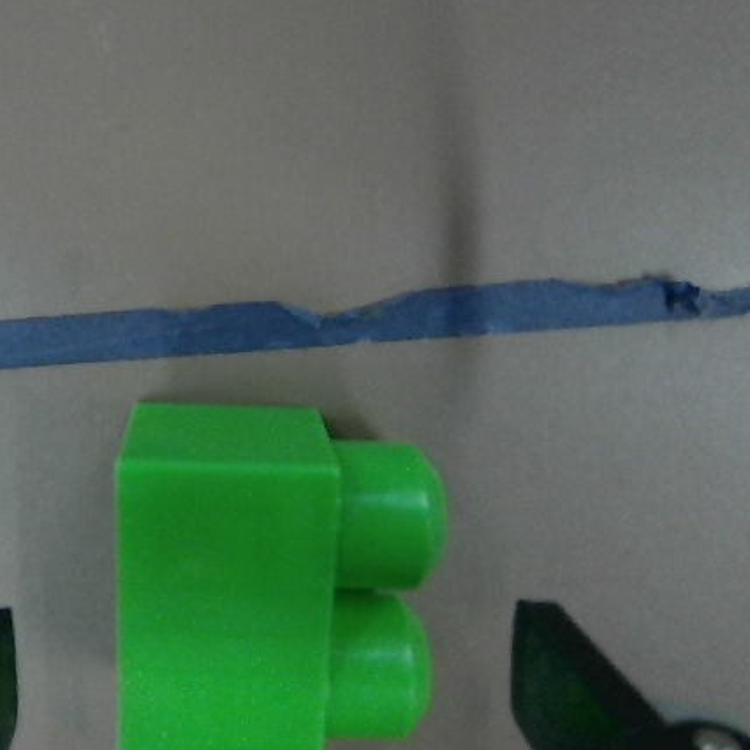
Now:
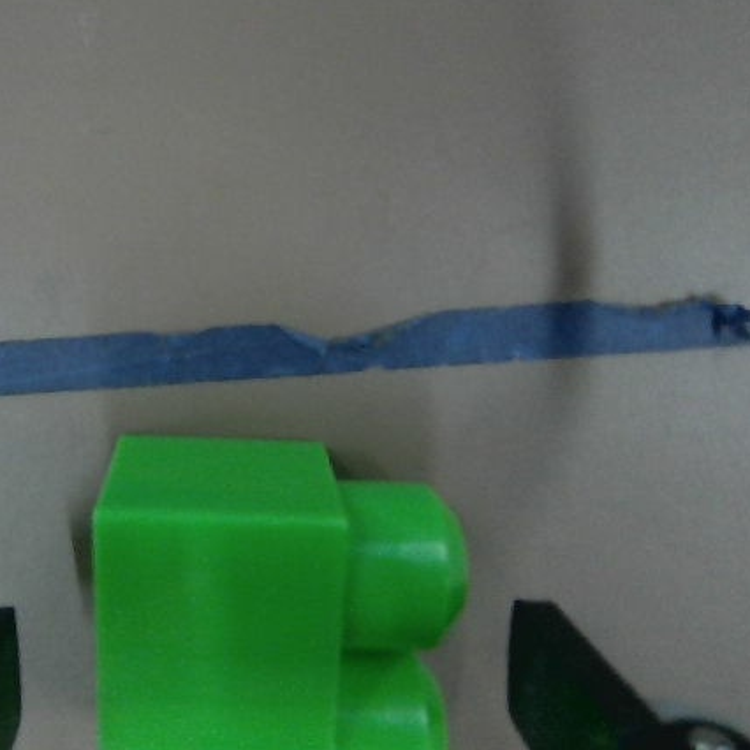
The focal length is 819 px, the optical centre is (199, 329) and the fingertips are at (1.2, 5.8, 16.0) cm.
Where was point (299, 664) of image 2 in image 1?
[296, 602]
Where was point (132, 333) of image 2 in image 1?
[146, 310]
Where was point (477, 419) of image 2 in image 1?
[457, 387]
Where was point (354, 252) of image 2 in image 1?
[345, 235]
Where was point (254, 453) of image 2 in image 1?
[255, 417]
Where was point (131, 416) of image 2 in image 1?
[144, 385]
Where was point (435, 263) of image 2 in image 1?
[417, 244]
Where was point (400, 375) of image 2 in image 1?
[386, 347]
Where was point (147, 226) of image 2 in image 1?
[159, 212]
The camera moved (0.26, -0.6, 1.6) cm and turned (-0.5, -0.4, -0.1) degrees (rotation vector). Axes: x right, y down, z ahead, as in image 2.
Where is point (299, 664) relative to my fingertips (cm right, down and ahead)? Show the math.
In image 1: (296, 602)
Lens distortion: small
Corrected for the turn = (296, 602) rotated by (0.5, 0.4, 0.1) degrees = (301, 594)
Shift in y = 594 − 664 = -70 px
Pixels from centre = 594 − 329 = 265 px
Depth = (focal length × move down − pixels from centre × move ahead) ÷ shift = (819 × (-0.6) − 265 × 1.6) ÷ (-70) = (-491.4 − 424) ÷ (-70) = -915.4 ÷ (-70) = 13.1 cm
Right of the camera = (x − centre x) × depth ÷ focal length = (299 − 199) × 13.1 ÷ 819 = 1.6 cm
Down from the camera = (y − centre y) × depth ÷ focal length = (664 − 329) × 13.1 ÷ 819 = 5.4 cm
Offset = (right, down, depth) − fingertips = (1.6, 5.4, 13.1) − (1.2, 5.8, 16.0) = (0.4, -0.4, -2.9) cm
Is that point where the fingertips would close? maybe
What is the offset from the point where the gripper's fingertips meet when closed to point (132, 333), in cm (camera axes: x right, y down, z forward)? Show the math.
In image 1: (146, 310)
Lens distortion: small
Corrected for the turn = (146, 310) rotated by (0.5, 0.4, 0.1) degrees = (152, 303)
Shift in y = 303 − 333 = -30 px
Pixels from centre = 303 − 329 = -26 px
Depth = (focal length × move down − pixels from centre × move ahead) ÷ shift = (819 × (-0.6) − (-26) × 1.6) ÷ (-30) = (-491.4 − (-41.6)) ÷ (-30) = -449.8 ÷ (-30) = 15.0 cm
Right of the camera = (x − centre x) × depth ÷ focal length = (132 − 199) × 15.0 ÷ 819 = -1.2 cm
Down from the camera = (y − centre y) × depth ÷ focal length = (333 − 329) × 15.0 ÷ 819 = 0.1 cm
Offset = (right, down, depth) − fingertips = (-1.2, 0.1, 15.0) − (1.2, 5.8, 16.0) = (-2.4, -5.7, -1.0) cm
Is that point where the fingertips would close? no
